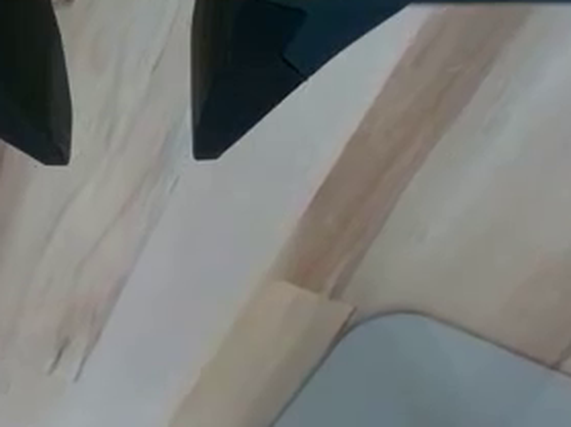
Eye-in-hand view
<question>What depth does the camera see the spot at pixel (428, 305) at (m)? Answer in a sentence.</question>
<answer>Along the camera's viewing axis, the spot at pixel (428, 305) is 0.257 meters out.</answer>
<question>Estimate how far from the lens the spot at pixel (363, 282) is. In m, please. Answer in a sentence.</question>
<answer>Along the camera's viewing axis, the spot at pixel (363, 282) is 0.248 meters out.</answer>
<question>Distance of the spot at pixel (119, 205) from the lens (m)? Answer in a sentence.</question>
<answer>In camera coordinates, the spot at pixel (119, 205) has a depth of 0.219 meters.</answer>
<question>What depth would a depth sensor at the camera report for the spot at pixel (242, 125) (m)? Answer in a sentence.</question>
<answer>Looking through the camera, the spot at pixel (242, 125) is about 0.091 meters away.</answer>
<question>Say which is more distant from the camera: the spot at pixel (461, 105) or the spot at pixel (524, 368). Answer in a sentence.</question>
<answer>Between the spot at pixel (461, 105) and the spot at pixel (524, 368), the greater distance from the camera belongs to the spot at pixel (524, 368).</answer>
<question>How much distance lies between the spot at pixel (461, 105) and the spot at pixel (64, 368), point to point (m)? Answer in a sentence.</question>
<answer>The distance separating the spot at pixel (461, 105) and the spot at pixel (64, 368) is roughly 0.173 meters.</answer>
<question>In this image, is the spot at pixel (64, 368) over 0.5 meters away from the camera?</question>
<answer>No.</answer>
